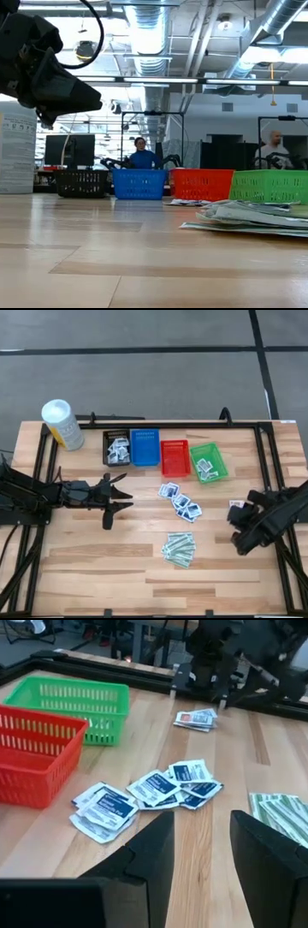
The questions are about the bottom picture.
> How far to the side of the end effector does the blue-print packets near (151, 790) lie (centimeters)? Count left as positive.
4.3
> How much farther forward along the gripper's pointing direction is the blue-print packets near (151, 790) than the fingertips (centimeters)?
20.6
